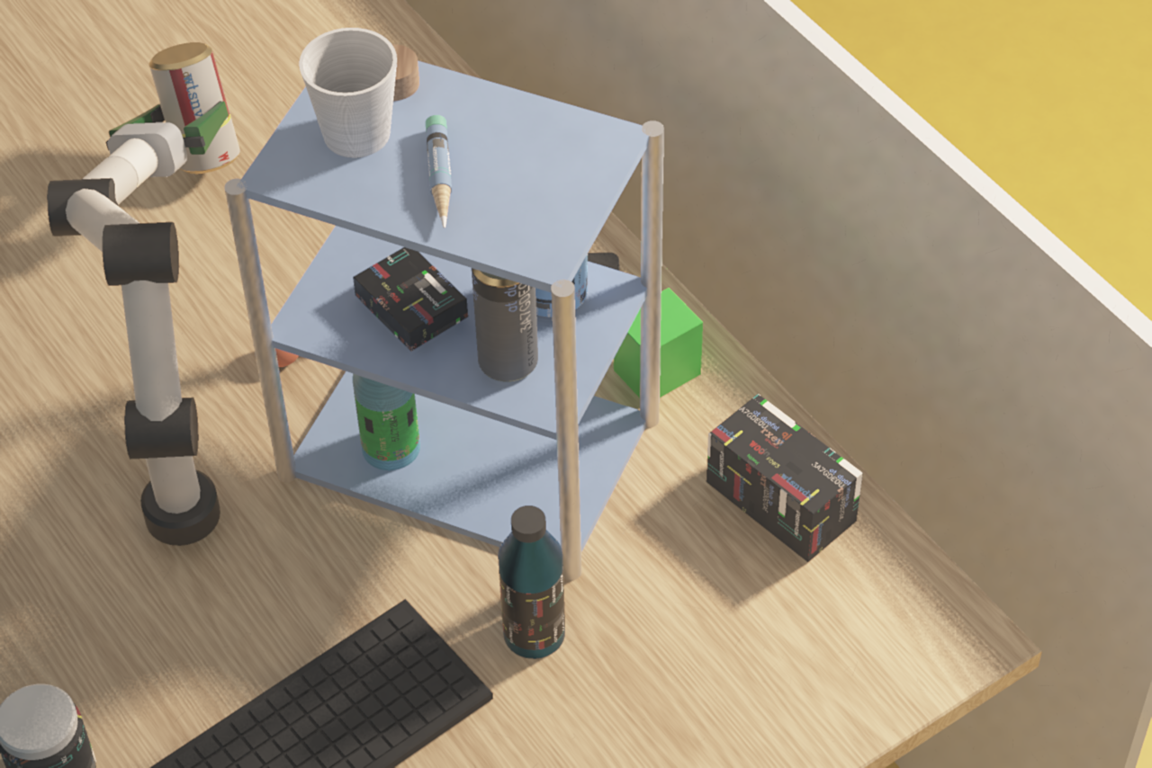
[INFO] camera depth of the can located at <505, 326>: 2.09 m.
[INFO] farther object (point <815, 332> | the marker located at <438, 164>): Point <815, 332>.
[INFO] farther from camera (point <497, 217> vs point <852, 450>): Point <852, 450>.
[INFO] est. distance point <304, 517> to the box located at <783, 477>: 0.45 m.
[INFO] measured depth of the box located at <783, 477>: 2.24 m.
